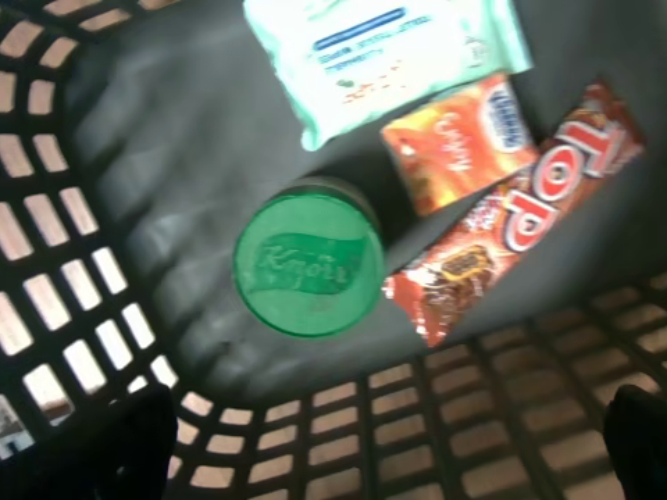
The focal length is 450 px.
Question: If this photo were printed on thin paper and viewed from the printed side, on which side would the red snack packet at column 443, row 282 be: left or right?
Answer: right

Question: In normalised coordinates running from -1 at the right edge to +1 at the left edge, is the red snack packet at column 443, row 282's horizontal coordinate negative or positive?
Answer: negative

